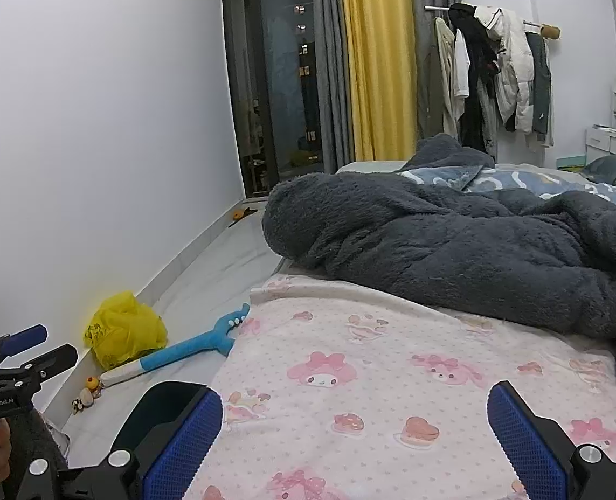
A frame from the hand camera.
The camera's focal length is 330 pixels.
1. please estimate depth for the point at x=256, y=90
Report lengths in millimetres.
It's roughly 2379 millimetres from the lens.
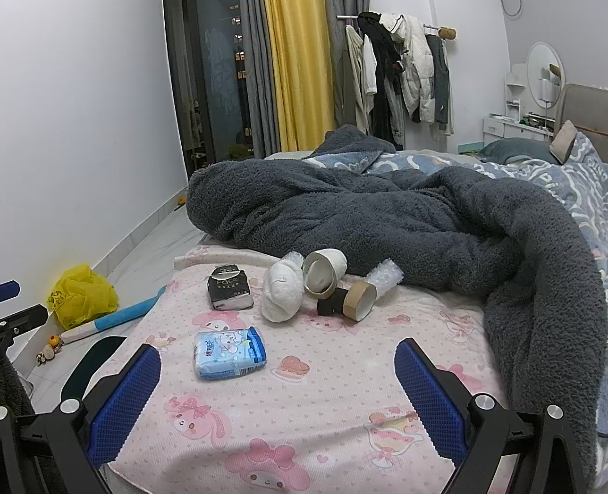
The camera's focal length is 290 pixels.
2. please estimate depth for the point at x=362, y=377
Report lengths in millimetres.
It's roughly 267 millimetres from the lens.
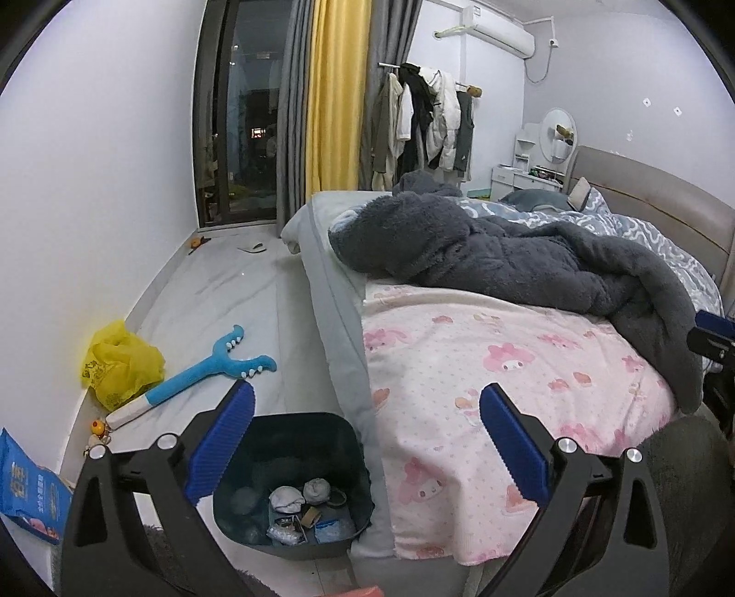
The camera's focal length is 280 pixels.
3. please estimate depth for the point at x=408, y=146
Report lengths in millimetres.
It's roughly 1784 millimetres from the lens.
